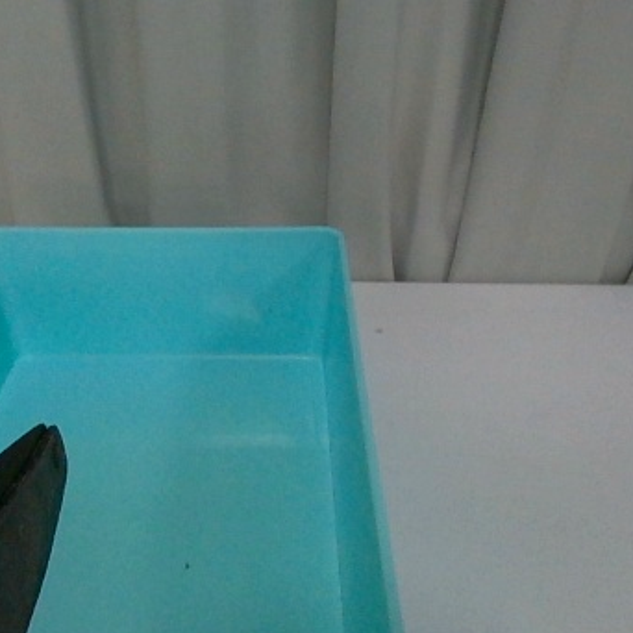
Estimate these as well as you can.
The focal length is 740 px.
how far do the fingers have to go forward to get to the teal bin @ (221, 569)
(in centimeters) Digits only.
Answer:
17.3
What's the left-right separation from the fingertips to the teal bin, in centimeters? Digits only. Count right as positive.
Answer:
-4.1
Teleop check: in the wrist view, should I jog up or down to line up with the teal bin, and how far, in centimeters? Digits only. Use signs: + is down.
Answer:
24.8
